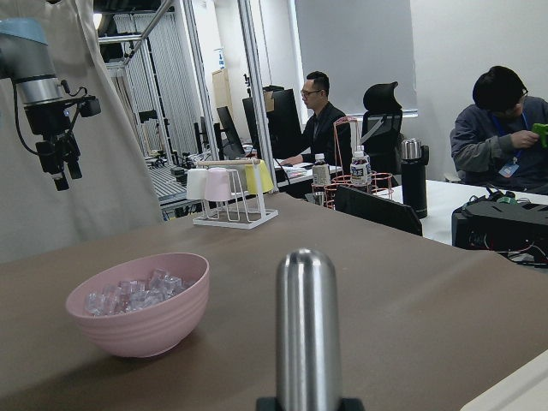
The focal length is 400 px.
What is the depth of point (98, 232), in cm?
175.0
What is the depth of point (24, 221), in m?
1.62
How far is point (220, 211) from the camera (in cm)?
126.4
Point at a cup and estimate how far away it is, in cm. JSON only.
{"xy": [217, 184], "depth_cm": 108.7}
